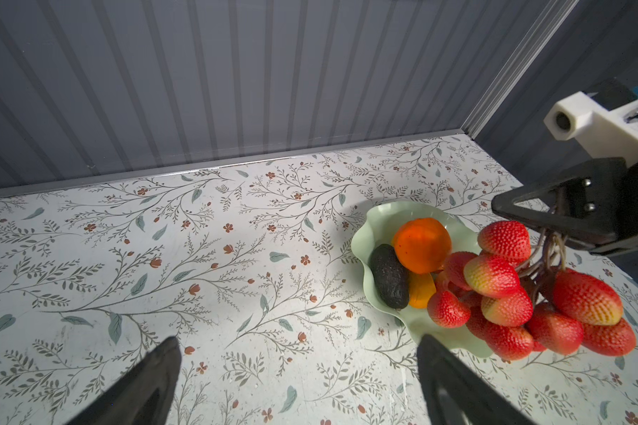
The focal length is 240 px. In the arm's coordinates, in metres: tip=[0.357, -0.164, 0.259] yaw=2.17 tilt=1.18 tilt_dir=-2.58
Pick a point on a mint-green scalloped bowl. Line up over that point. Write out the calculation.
Mint-green scalloped bowl: pixel (366, 236)
Spot straight below the gripper: (274, 405)
Gap right in the picture ≈ 0.128 m
Gap up in the picture ≈ 0.191 m
Picture right, in the arm's axes = (cos(yaw), sin(yaw)) = (cos(2.17), sin(2.17)) = (-0.564, 0.826)
Picture up, in the arm's axes = (-sin(yaw), cos(yaw)) = (-0.826, -0.564)
Move = gap right * picture right + gap up * picture up = 0.128 * (-0.564, 0.826) + 0.191 * (-0.826, -0.564) = (-0.230, -0.002) m
Target = tip + move = (0.357, -0.164) + (-0.230, -0.002) = (0.127, -0.166) m
Length of the move = sqrt((-0.230)^2 + (-0.002)^2) = 0.230 m
Lined up before moving (within 0.02 m)? 0.230 >= 0.02, so no
